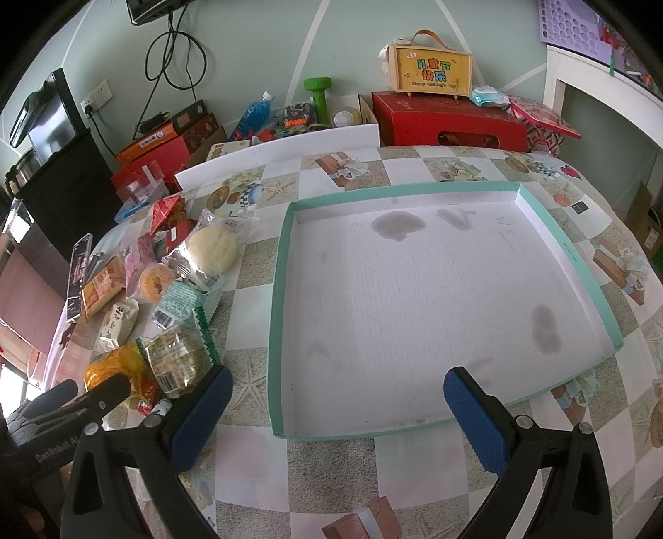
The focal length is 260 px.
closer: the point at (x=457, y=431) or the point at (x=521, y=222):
the point at (x=457, y=431)
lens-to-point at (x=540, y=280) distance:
19.0 centimeters
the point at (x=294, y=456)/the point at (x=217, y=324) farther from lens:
the point at (x=217, y=324)
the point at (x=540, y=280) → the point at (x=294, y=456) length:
26.5 centimeters
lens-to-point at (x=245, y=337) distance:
21.2 centimeters
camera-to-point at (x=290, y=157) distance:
40.1 centimeters
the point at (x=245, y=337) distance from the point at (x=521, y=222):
32.6 centimeters
